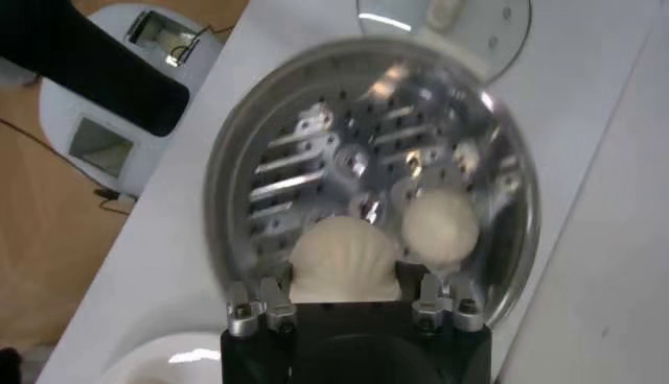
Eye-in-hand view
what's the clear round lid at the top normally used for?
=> It's normally used to cover a pot or pan during cooking.
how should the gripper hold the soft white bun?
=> Gently, without squashing it.
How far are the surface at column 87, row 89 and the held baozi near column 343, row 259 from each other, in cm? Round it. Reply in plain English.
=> Going straight from the surface at column 87, row 89 to the held baozi near column 343, row 259 covers 89 centimeters.
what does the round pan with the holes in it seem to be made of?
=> It looks like shiny metal, probably stainless steel.
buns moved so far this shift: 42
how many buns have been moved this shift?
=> 42 buns have been moved so far this shift.
